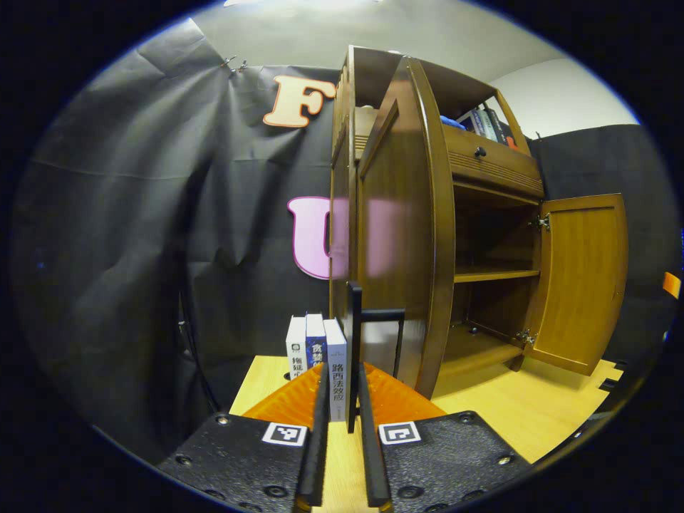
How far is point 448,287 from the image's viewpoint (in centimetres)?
13.7

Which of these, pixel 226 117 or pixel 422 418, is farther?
pixel 226 117

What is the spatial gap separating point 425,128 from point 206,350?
2.365ft

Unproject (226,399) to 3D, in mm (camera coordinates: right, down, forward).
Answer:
(-382, 531, 536)

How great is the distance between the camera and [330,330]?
1.386 feet

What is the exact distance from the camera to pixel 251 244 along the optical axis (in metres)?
0.661

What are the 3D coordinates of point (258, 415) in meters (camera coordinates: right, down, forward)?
(-0.036, 0.077, 0.069)

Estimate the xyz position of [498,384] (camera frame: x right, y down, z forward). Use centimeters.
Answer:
(46.1, 42.5, 44.8)

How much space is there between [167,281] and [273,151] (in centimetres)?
55.5

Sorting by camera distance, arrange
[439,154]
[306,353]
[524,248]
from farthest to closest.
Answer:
[524,248], [306,353], [439,154]

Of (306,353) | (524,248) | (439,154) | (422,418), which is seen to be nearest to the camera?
(422,418)

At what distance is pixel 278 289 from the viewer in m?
0.706

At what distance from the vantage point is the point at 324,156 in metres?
0.712

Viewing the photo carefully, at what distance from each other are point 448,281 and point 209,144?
2.211ft

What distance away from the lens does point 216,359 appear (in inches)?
21.26

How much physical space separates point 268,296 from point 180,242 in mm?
344

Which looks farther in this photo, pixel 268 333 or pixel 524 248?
pixel 268 333

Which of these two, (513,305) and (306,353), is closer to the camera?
(306,353)

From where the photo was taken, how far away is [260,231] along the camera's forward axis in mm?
675

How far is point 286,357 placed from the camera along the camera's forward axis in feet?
2.337

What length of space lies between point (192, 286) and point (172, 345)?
192 mm

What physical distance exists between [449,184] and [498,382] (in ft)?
2.302

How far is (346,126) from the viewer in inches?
14.90
